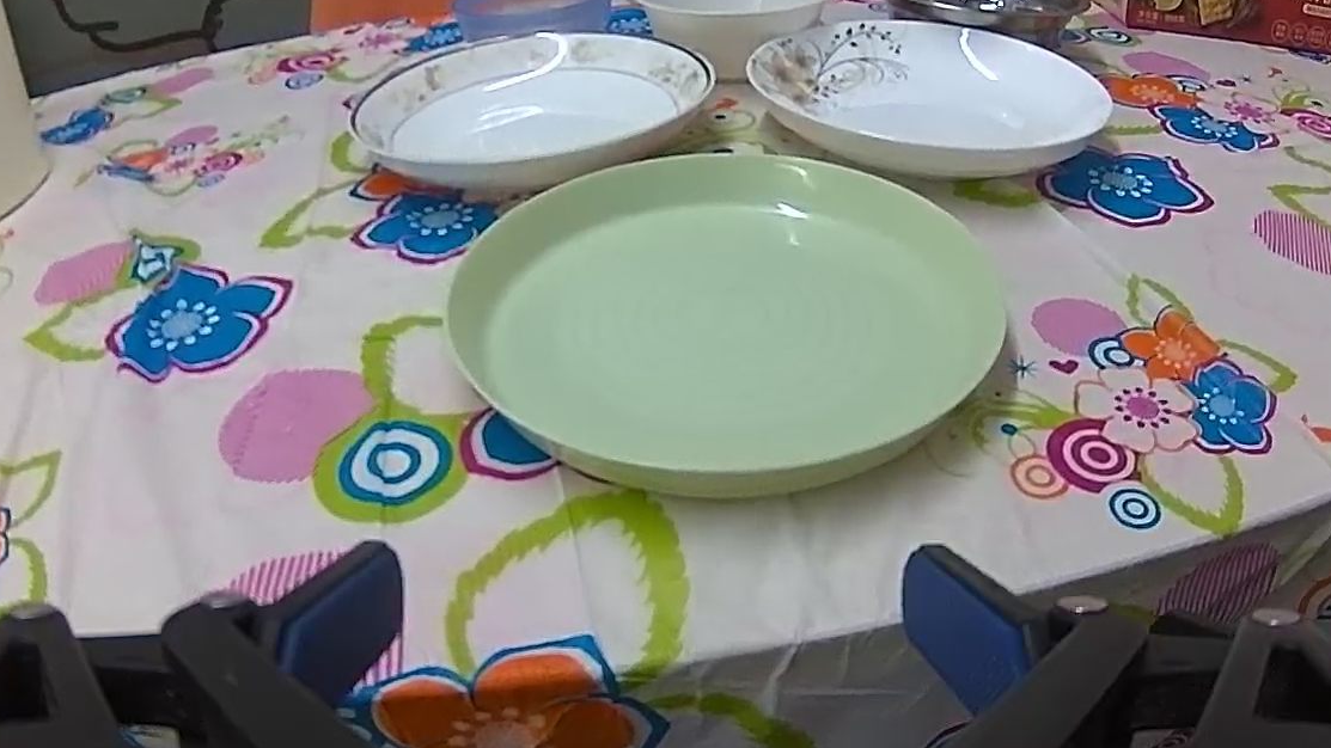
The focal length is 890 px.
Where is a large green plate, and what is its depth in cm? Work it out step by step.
Pixel: (696, 324)
Endpoints: (447, 326), (1005, 326)
Apparent span = 1005 − 447 = 558 px
Physical span ≈ 17.6 cm
Depth = focal length × physical span / apparent span = 890 × 17.6 / 558 = 28.1 cm
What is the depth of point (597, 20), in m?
0.503
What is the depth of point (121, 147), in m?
0.483
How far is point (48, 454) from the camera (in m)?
0.252
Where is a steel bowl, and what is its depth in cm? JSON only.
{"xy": [1029, 16], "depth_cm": 45.6}
